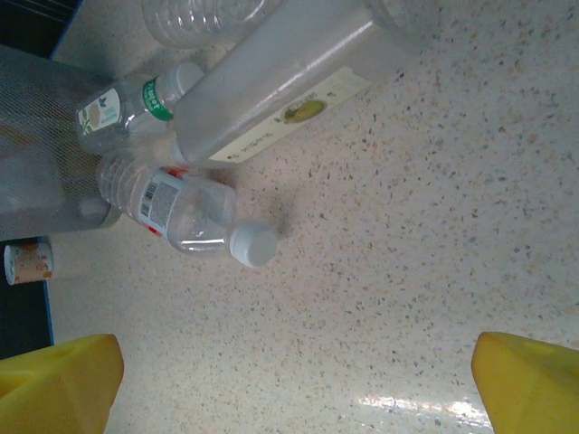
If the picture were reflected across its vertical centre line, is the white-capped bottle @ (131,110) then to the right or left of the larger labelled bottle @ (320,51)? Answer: right
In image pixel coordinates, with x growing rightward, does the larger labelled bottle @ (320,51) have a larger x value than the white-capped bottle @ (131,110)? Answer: yes
